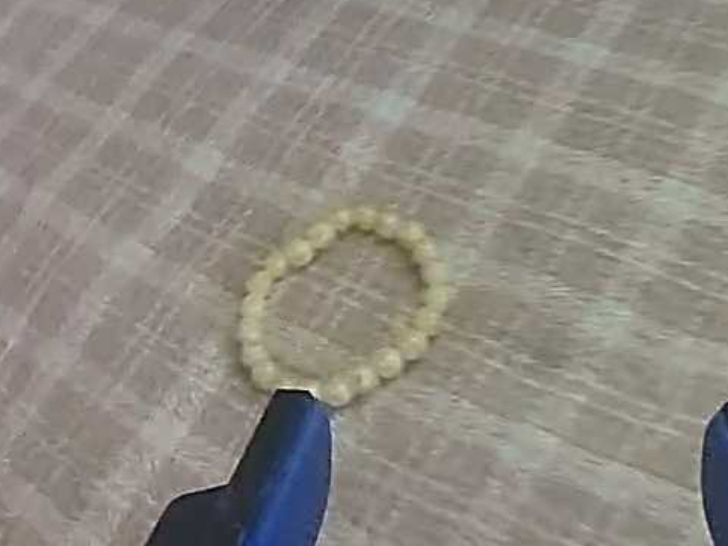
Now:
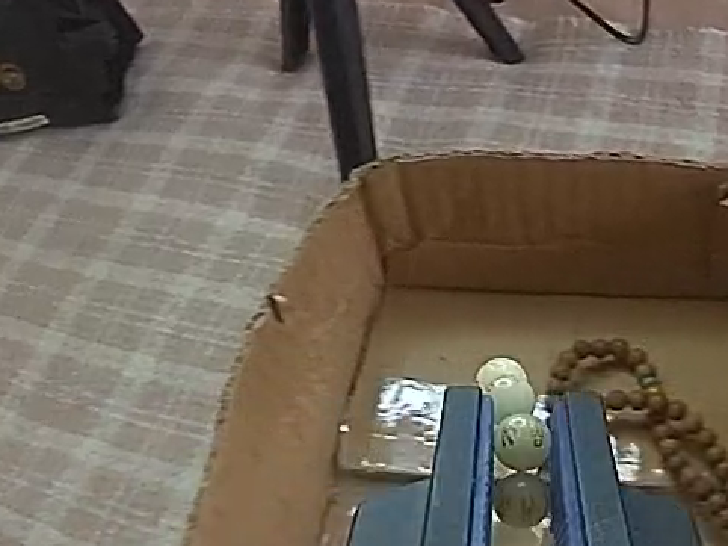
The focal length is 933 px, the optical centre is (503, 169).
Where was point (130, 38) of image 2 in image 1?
out of view
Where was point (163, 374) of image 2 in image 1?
out of view
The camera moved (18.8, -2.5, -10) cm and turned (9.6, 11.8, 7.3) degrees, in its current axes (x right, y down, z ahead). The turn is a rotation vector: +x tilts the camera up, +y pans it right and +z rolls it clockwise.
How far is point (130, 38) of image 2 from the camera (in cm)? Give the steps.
Same point in image 1: out of view, so can't triangulate
Depth by eye ~ 47.9 cm
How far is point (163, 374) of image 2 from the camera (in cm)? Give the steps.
Same point in image 1: out of view, so can't triangulate
Depth by eye ~ 33.7 cm
